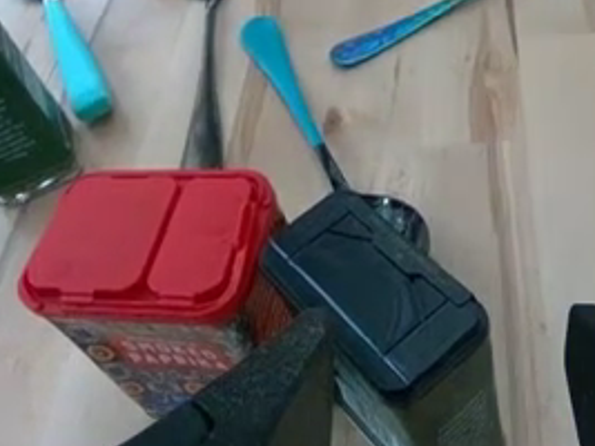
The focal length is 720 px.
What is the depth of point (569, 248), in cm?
26.2
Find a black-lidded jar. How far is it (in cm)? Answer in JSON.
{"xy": [342, 266], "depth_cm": 17.4}
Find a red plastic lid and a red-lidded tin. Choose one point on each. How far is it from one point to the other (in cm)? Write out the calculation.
Red plastic lid: at (152, 237), depth ~ 19.1 cm
Red-lidded tin: at (143, 279), depth ~ 18.3 cm
Gap across the image ~ 1.1 cm
Depth gap = 19.1 - 18.3 = 0.8 cm
Total distance = sqrt(gap across the image**2 + depth gap**2) = sqrt(1.1**2 + 0.8**2) = 1.4 cm
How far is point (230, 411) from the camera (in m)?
0.072
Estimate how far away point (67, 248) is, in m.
0.194
